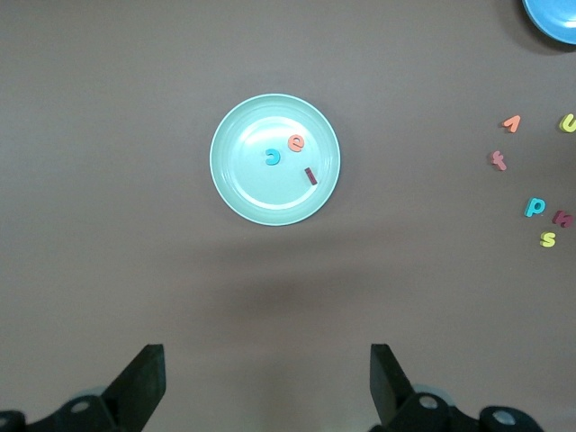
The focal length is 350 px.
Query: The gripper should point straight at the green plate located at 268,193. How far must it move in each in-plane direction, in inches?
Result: Move the gripper 1.0 in left and 2.7 in up.
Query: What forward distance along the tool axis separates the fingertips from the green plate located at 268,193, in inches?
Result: Approx. 15.6 in.
